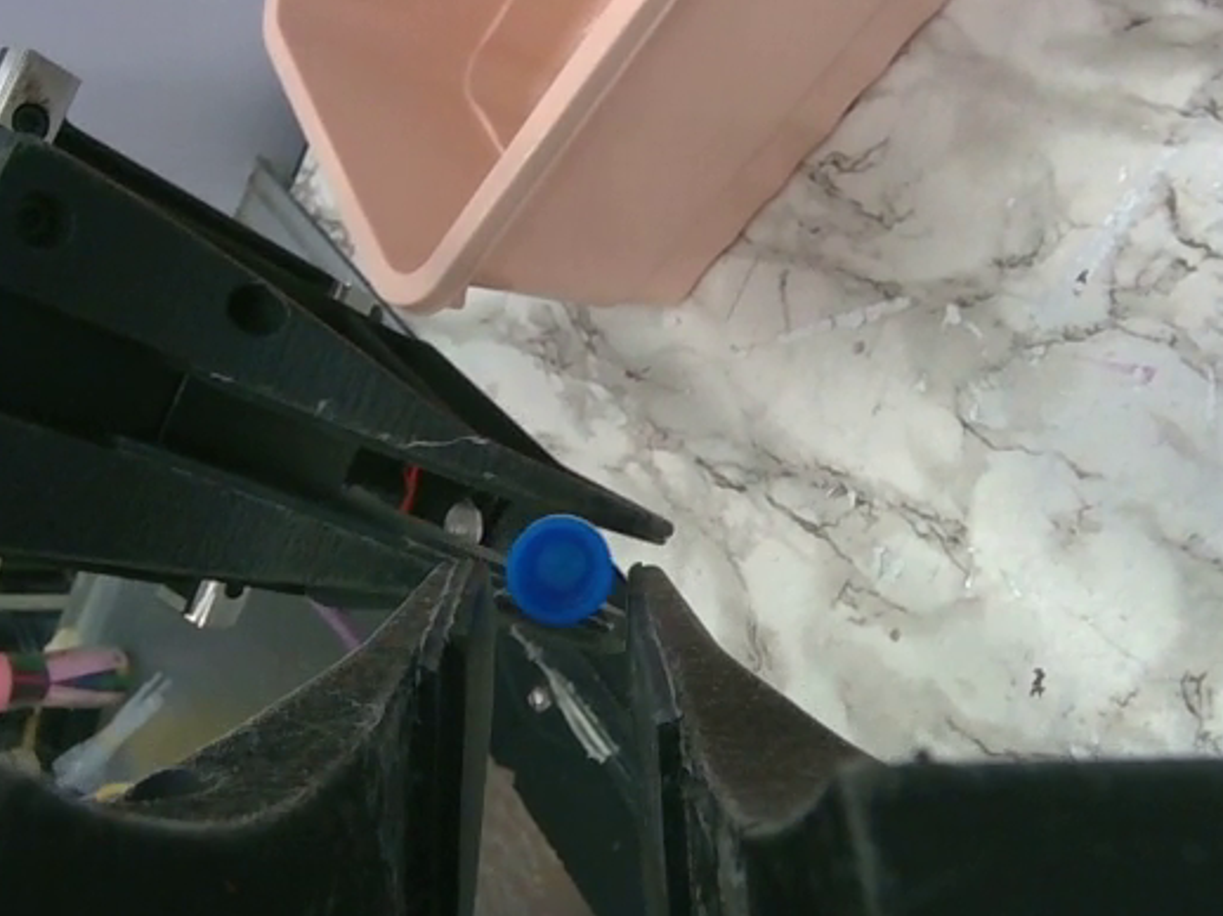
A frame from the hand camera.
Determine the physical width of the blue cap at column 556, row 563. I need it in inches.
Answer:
0.5 in.
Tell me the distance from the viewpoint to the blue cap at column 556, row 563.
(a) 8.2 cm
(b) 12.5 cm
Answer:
b
